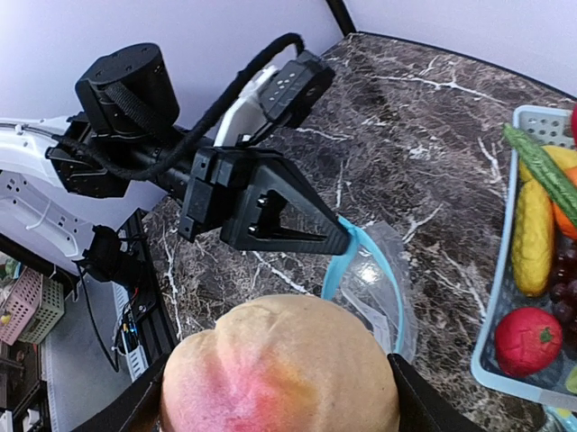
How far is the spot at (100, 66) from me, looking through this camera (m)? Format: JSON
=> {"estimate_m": 0.186}
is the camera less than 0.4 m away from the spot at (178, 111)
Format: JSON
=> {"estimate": true}
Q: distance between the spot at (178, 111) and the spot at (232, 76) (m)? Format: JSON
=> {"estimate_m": 0.497}
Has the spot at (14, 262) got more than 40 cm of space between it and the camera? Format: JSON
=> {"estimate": true}
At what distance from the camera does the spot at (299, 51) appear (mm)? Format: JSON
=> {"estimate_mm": 178}
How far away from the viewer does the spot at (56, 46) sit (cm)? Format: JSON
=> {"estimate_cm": 42.7}
